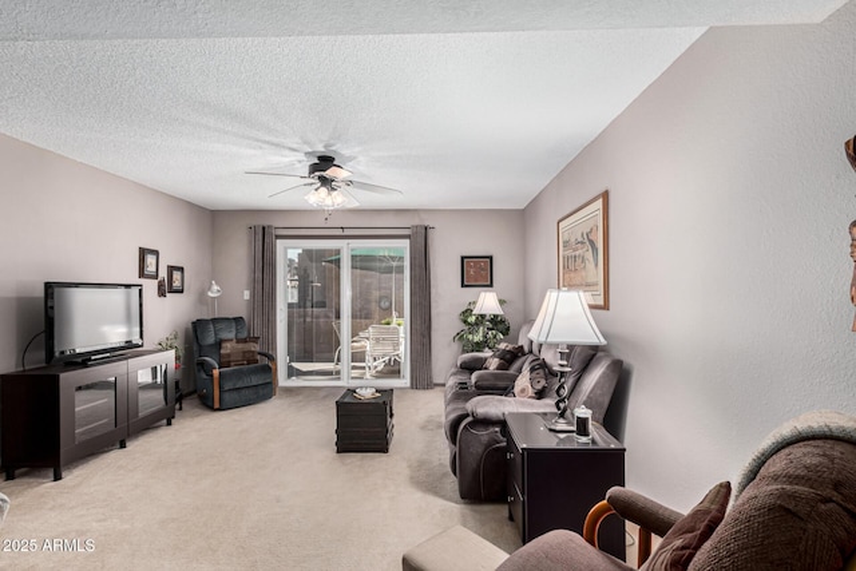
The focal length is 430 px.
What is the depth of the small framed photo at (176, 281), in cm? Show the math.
Edge pixels: (175, 265), (175, 293)
Physical size ~ 36.0 cm
Apparent size = 293 - 265 = 28 px
Distance = focal length * physical size / apparent size = 430 * 36.0 / 28 = 552.9 cm
